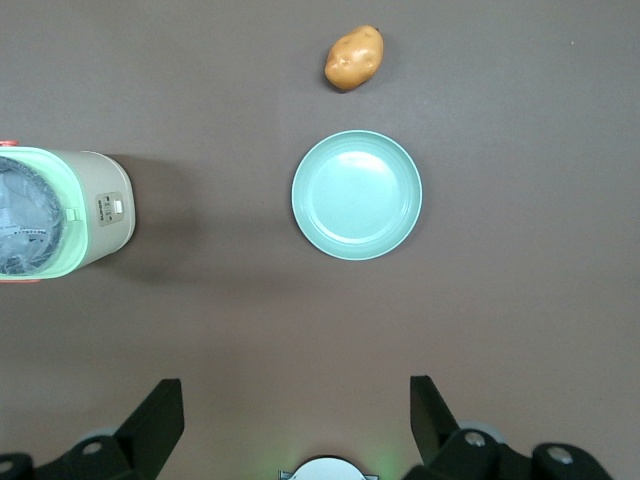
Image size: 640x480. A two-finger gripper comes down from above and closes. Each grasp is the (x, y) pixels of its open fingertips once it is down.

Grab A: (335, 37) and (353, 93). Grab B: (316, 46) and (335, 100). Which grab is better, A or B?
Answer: A

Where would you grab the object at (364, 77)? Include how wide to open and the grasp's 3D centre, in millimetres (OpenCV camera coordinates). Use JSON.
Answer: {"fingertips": [[340, 33], [368, 88]], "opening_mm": 85, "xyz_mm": [43, -256, 547]}

